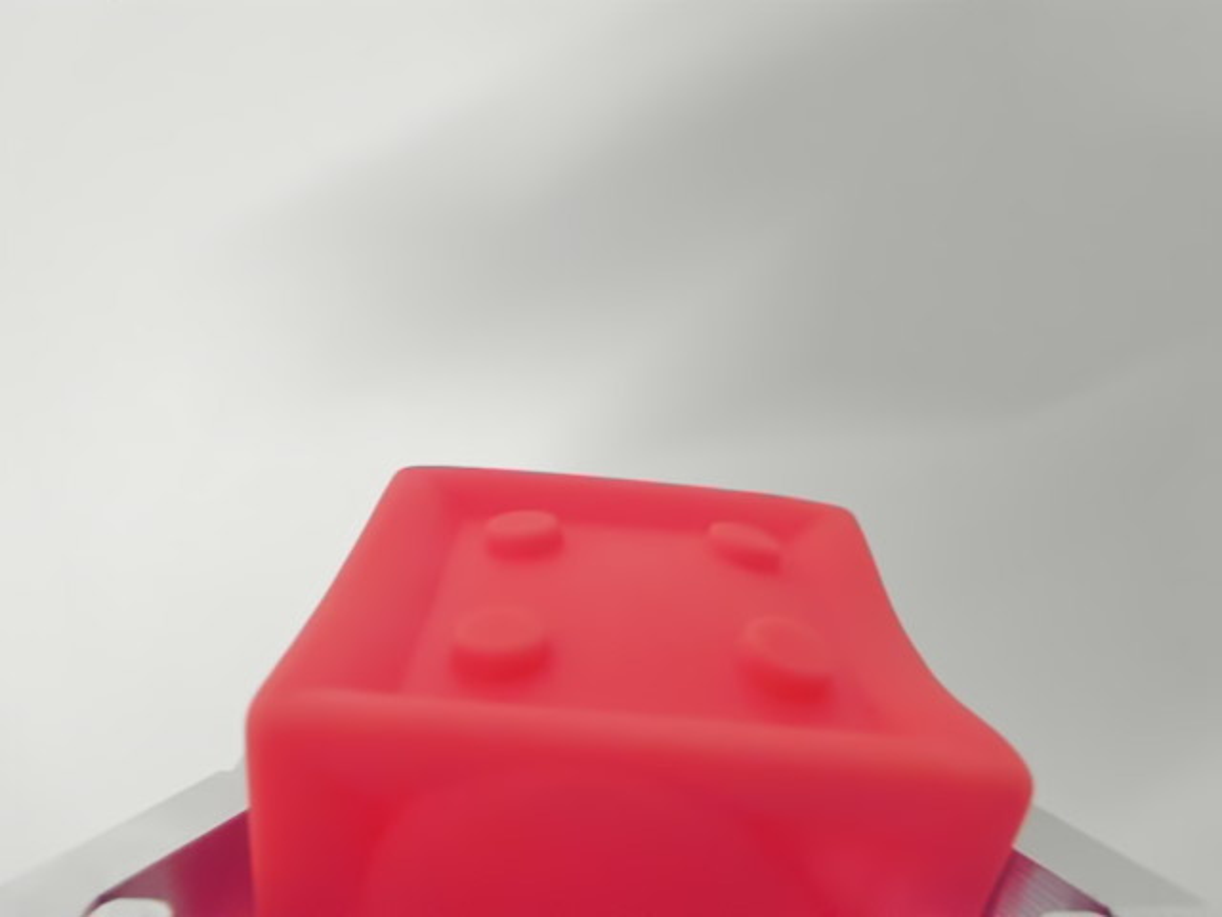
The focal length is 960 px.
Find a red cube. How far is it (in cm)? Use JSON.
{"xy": [566, 696], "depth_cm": 7.1}
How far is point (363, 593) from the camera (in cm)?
8.0
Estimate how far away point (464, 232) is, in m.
0.204
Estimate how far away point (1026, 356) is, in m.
0.212
